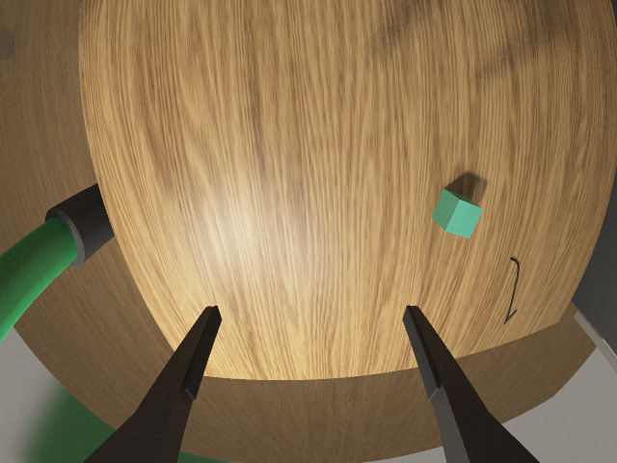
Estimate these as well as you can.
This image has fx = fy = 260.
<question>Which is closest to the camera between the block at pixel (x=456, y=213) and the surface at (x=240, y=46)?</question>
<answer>That's the surface at (x=240, y=46).</answer>
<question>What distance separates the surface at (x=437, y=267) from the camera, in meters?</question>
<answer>Somewhere near 0.266 m.</answer>
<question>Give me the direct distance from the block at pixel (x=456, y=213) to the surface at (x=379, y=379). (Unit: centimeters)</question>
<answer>approx 168.0 cm</answer>
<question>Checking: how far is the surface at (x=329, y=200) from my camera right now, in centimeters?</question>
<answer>About 23.1 cm.</answer>
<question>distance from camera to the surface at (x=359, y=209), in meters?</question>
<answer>It's 0.235 m away.</answer>
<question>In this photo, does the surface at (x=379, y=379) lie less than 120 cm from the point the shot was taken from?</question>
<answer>Nope.</answer>
